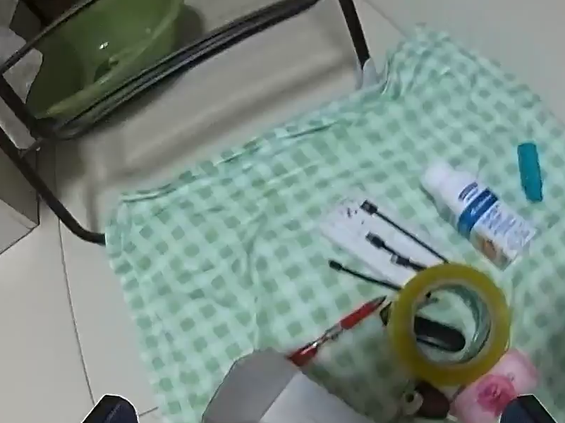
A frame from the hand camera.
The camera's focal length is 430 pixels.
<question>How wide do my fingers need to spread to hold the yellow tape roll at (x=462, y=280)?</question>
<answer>Approximately 0.119 metres.</answer>
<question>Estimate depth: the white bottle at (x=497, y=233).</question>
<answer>Approximately 0.411 metres.</answer>
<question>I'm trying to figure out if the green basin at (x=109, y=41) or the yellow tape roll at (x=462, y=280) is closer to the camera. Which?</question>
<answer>The yellow tape roll.</answer>
